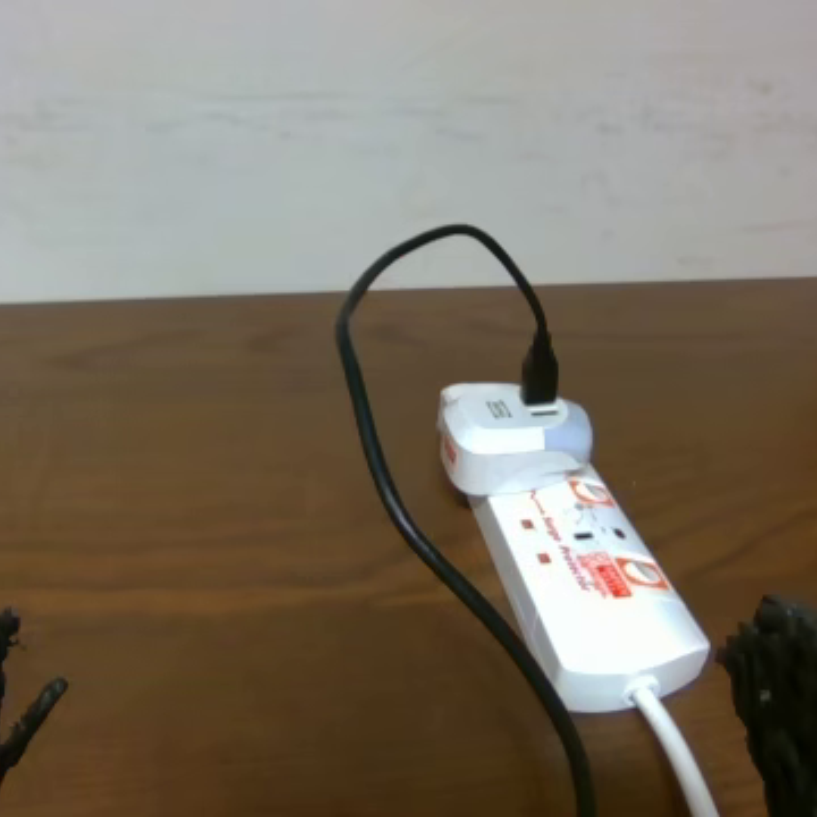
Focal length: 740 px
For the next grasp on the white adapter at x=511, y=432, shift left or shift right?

right

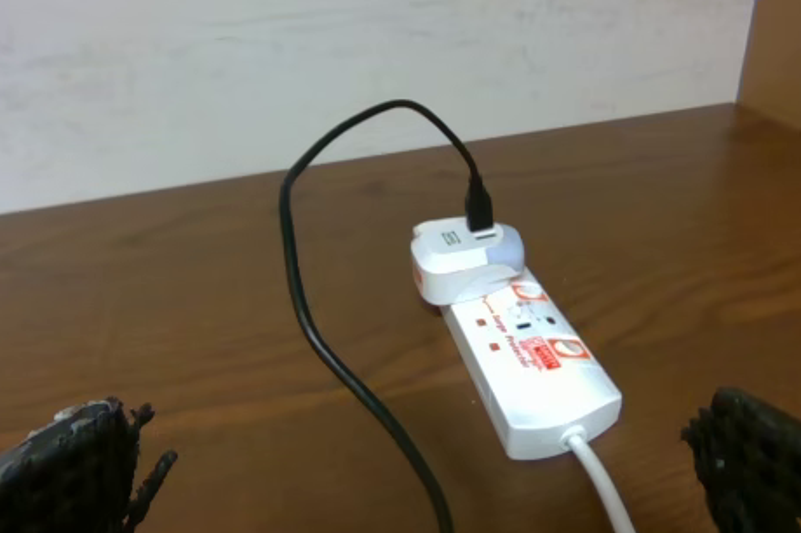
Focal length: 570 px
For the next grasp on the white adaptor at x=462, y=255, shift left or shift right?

right

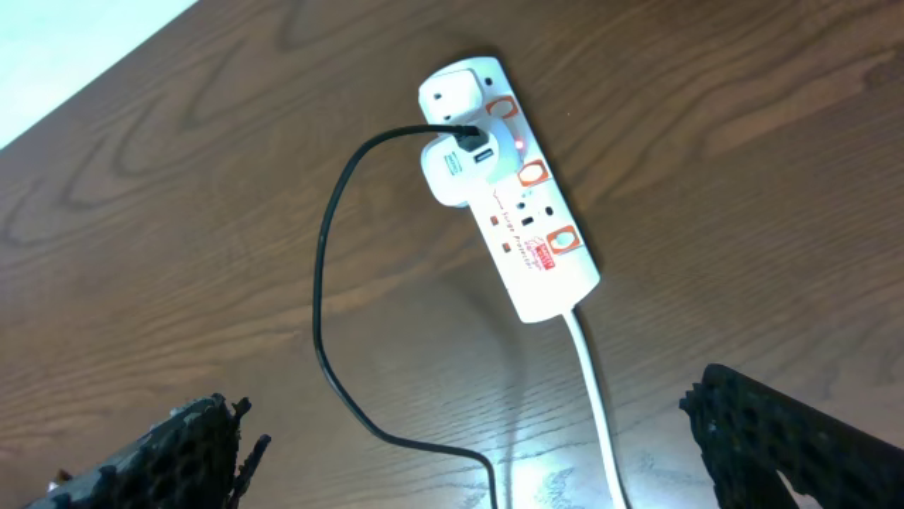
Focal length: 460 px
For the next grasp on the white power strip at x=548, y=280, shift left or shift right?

right

